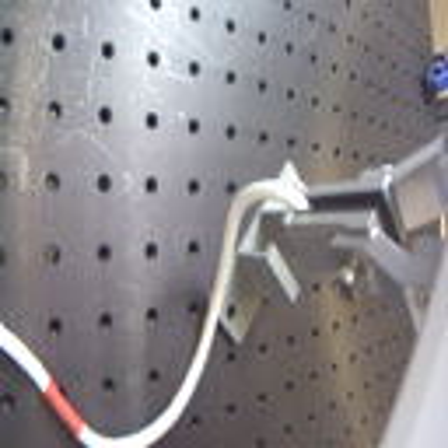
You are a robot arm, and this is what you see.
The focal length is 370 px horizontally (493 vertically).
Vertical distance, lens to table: 16.8 centimeters
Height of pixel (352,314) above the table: 0.0 centimeters
